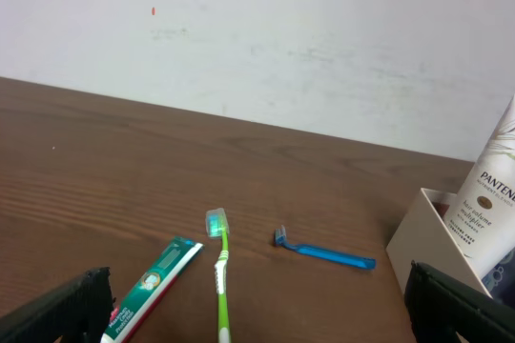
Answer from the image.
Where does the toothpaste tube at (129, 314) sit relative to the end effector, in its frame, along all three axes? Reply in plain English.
In gripper coordinates, the offset from the fingertips to the toothpaste tube at (129, 314) is 91 millimeters left, 123 millimeters down and 87 millimeters forward.

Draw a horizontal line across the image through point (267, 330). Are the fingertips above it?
Yes.

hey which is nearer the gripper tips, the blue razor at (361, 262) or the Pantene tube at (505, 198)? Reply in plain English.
The fingertips lie closer to one of the blue razor at (361, 262) and the Pantene tube at (505, 198): the Pantene tube.

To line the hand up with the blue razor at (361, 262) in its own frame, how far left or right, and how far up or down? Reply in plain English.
In the tool frame, pointing the fingers straight at the blue razor at (361, 262) calls for a shift of 117 millimeters right and 161 millimeters down.

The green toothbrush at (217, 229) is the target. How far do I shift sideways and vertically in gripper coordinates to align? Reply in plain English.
The sideways and vertical offset from the gripper's axis to the green toothbrush at (217, 229) is 37 millimeters left and 128 millimeters down.

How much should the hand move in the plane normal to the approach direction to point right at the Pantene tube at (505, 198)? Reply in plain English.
Aligning the claw with the Pantene tube at (505, 198) in the end effector's frame takes 187 millimeters right and 45 millimeters down.

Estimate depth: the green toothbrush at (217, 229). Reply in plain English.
Relative to the camera, the green toothbrush at (217, 229) sits at a depth of 331 millimeters.

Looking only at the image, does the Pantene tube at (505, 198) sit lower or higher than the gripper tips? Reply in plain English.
The Pantene tube at (505, 198) is higher in the image.

